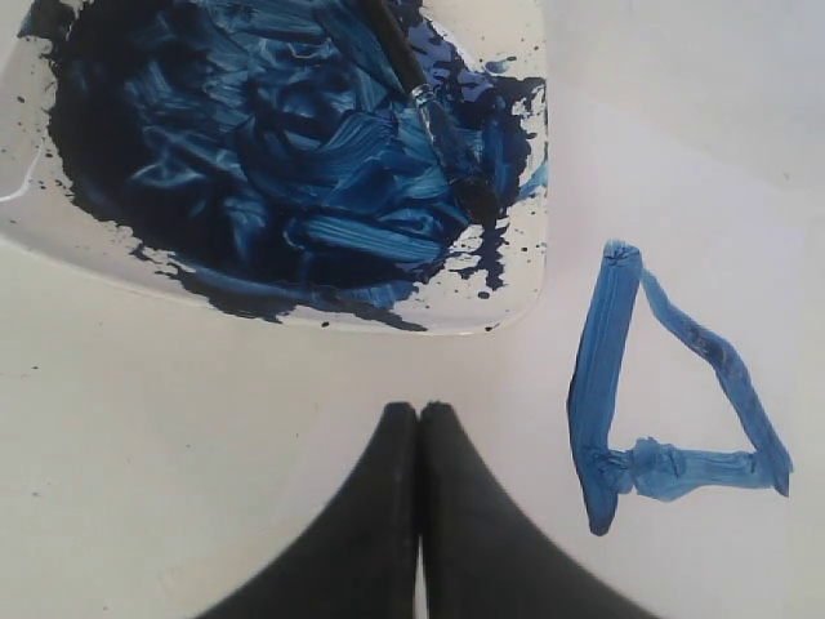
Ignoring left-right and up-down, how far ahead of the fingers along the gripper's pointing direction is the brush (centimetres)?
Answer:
Around 23.9 cm
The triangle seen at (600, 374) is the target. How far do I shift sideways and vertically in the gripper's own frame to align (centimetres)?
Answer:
8.5 cm right; 7.2 cm down
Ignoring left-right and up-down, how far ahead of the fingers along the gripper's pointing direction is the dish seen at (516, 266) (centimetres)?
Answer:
Around 16.9 cm
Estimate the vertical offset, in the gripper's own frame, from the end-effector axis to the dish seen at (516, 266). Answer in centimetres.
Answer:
2.2 cm down
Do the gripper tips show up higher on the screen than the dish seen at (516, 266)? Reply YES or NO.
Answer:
NO
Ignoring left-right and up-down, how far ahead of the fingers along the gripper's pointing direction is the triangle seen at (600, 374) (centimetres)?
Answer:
Around 16.0 cm
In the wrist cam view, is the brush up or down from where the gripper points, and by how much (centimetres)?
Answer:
5.5 cm up
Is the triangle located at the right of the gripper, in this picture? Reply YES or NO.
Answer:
YES
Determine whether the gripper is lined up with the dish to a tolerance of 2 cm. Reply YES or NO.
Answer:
NO
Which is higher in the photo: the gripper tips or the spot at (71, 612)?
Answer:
The gripper tips
